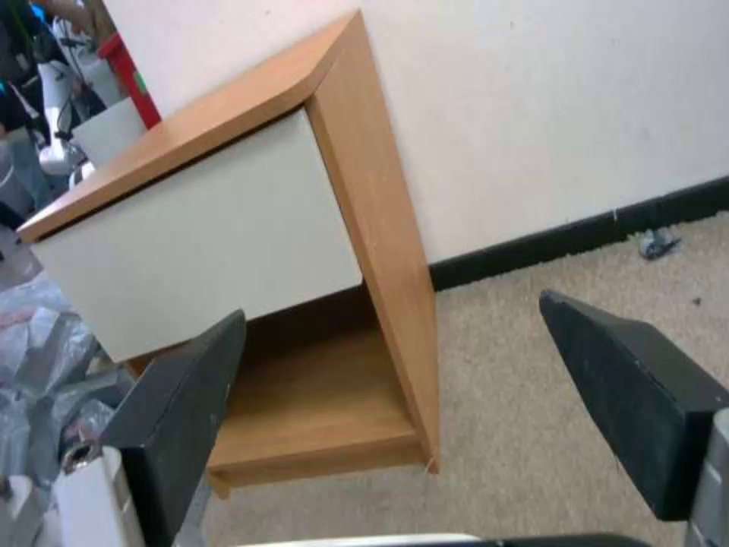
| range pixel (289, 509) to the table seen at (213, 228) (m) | 0.386 |
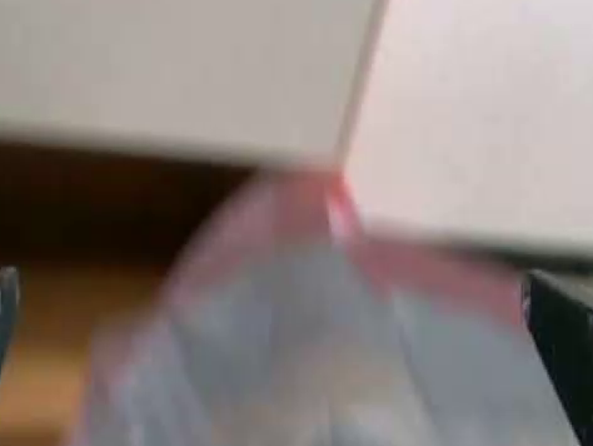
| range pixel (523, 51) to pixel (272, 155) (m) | 0.609 |
